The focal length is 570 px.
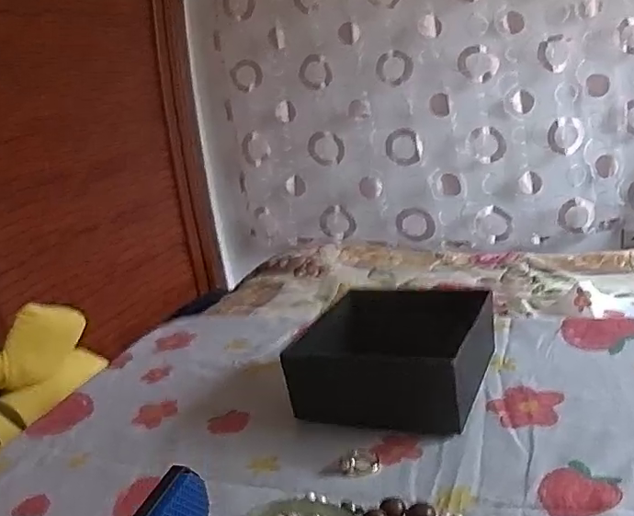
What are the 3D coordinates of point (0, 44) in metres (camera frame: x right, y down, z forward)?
(-0.630, -0.415, 0.917)

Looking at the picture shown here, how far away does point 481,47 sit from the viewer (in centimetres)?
200.1

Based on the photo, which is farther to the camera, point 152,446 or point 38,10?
point 38,10

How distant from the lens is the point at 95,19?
1167mm

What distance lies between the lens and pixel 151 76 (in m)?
1.387

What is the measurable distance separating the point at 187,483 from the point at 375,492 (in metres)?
0.241

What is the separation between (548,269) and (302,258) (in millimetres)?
669

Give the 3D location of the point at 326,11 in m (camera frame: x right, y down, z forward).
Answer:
(0.001, -1.004, 2.166)

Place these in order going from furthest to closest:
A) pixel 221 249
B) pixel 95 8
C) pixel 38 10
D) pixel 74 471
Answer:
pixel 221 249 > pixel 95 8 > pixel 38 10 > pixel 74 471

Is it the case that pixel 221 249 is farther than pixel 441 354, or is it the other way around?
pixel 221 249

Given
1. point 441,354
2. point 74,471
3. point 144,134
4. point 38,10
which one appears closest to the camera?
point 74,471

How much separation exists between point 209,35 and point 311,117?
0.626m

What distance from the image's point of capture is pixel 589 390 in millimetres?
368

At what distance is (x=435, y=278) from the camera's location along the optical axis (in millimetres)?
1426

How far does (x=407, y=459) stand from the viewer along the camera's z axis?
13.43 inches

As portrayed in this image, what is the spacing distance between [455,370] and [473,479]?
0.070 meters

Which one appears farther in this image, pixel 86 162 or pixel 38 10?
pixel 86 162

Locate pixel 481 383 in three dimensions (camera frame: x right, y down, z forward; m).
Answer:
(0.121, 0.093, 0.402)

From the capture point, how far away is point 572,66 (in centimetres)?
189.6

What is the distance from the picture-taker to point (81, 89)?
45.22 inches

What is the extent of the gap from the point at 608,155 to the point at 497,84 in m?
0.512

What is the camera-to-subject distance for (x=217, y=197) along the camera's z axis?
258.5 cm

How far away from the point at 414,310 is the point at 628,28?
6.231 ft
